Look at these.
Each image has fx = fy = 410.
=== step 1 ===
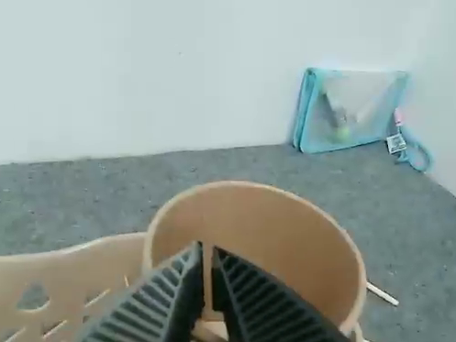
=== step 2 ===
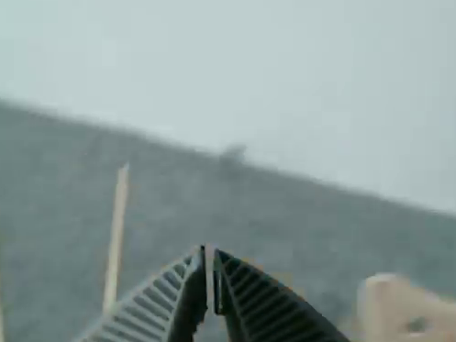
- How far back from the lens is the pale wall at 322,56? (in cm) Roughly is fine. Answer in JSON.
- {"estimate_cm": 44}
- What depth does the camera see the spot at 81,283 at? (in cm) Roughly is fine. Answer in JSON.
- {"estimate_cm": 32}
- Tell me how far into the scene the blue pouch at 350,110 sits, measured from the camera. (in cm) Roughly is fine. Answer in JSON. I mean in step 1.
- {"estimate_cm": 65}
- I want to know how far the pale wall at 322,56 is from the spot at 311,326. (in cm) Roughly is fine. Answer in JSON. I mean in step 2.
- {"estimate_cm": 39}
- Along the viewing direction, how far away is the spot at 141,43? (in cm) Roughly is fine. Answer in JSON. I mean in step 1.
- {"estimate_cm": 46}
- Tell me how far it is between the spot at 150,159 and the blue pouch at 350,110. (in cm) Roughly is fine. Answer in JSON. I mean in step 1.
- {"estimate_cm": 34}
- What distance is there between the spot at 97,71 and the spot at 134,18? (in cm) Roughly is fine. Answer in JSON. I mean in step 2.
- {"estimate_cm": 7}
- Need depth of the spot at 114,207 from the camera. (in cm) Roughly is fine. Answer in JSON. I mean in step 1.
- {"estimate_cm": 41}
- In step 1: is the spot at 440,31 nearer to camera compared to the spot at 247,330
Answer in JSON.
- {"estimate": false}
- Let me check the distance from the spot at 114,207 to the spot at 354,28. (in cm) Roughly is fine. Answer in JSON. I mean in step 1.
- {"estimate_cm": 42}
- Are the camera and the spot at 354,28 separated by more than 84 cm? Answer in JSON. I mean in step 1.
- {"estimate": false}
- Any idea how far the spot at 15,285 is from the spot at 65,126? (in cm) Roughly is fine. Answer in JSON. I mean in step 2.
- {"estimate_cm": 20}
